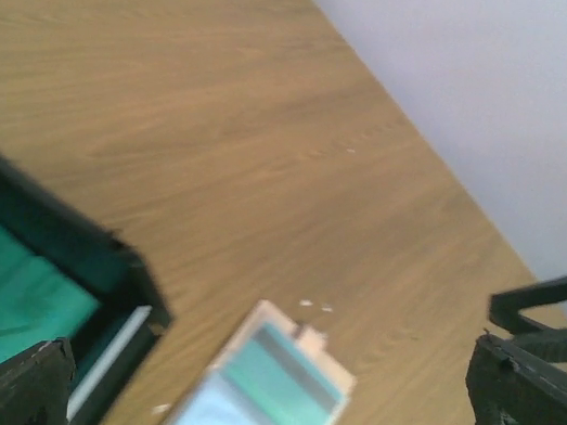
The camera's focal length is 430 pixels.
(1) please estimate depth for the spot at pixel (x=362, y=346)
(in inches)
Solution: 15.5 inches
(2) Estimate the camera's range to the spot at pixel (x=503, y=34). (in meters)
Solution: 0.560 meters
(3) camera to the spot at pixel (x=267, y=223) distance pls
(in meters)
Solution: 0.411 meters
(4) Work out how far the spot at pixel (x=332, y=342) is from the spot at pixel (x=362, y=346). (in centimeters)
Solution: 3.3 centimeters
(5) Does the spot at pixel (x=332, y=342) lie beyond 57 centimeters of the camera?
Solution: No
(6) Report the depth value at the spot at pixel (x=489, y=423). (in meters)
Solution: 0.087 meters
